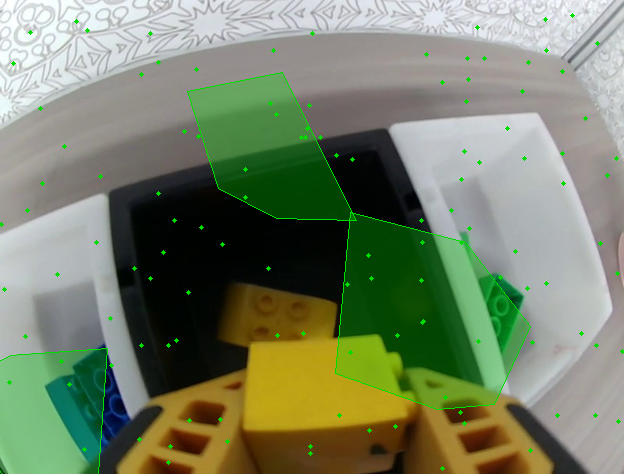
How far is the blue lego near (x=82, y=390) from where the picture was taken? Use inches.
5 inches.
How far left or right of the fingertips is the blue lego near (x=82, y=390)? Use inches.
5 inches left.
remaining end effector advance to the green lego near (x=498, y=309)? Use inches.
3 inches.
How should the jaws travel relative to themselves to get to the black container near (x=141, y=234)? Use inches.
3 inches left, 1 inch up and 1 inch forward.
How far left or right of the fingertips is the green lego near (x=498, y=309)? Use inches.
4 inches right.
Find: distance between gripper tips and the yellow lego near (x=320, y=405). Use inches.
1 inch.
